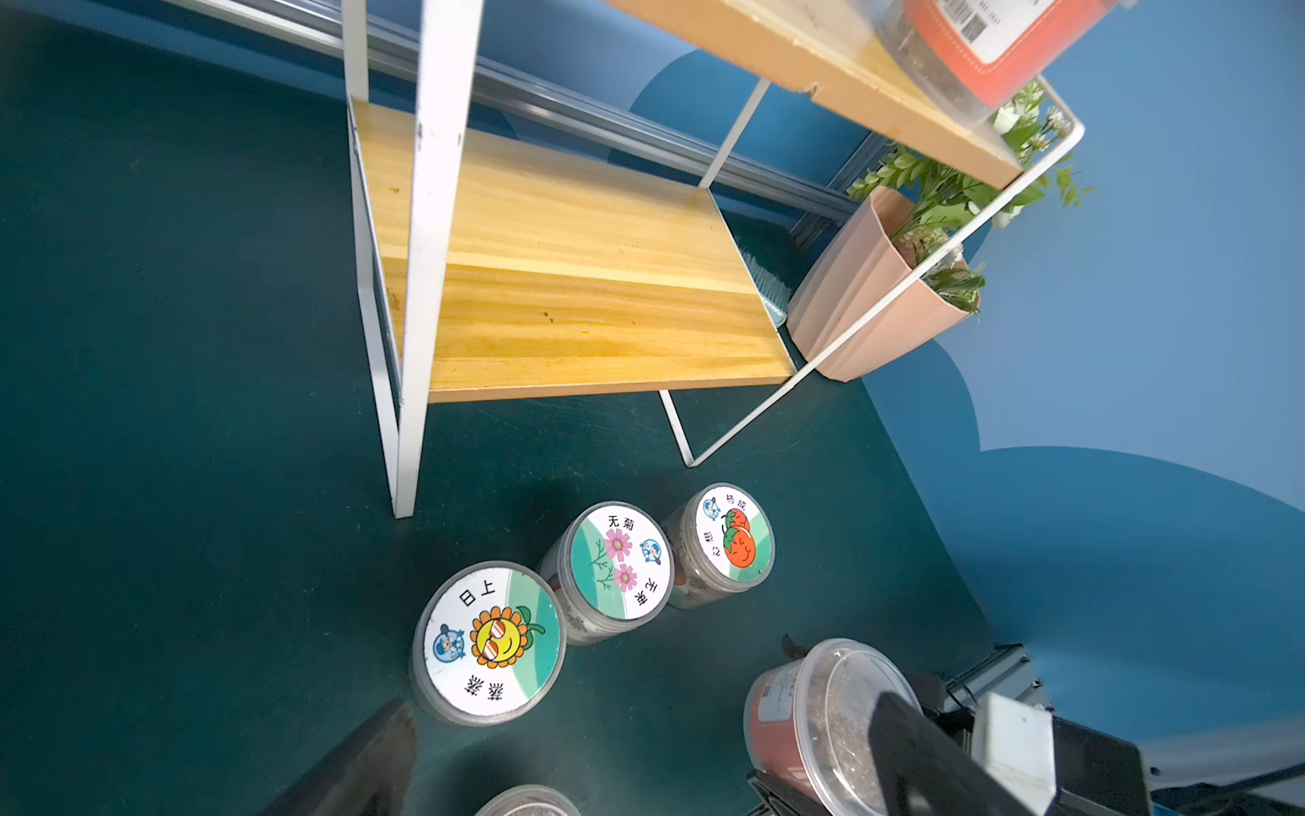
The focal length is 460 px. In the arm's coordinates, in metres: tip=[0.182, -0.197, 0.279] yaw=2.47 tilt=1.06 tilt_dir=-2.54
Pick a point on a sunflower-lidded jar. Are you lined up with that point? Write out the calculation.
Sunflower-lidded jar: pixel (490, 644)
Spot straight below the gripper: (481, 712)
Gap right in the picture ≈ 0.000 m
Gap up in the picture ≈ 0.031 m
Picture right, in the arm's axes = (cos(yaw), sin(yaw)) = (cos(2.47), sin(2.47)) = (-0.783, 0.622)
Picture up, in the arm's axes = (-sin(yaw), cos(yaw)) = (-0.622, -0.783)
Move = gap right * picture right + gap up * picture up = 0.000 * (-0.783, 0.622) + 0.031 * (-0.622, -0.783) = (-0.019, -0.024) m
Goal = tip + move = (0.182, -0.197) + (-0.019, -0.024) = (0.163, -0.221) m
Distance to move = sqrt((-0.019)^2 + (-0.024)^2) = 0.031 m
Lined up (within 0.02 m)? 0.031 >= 0.02, so no
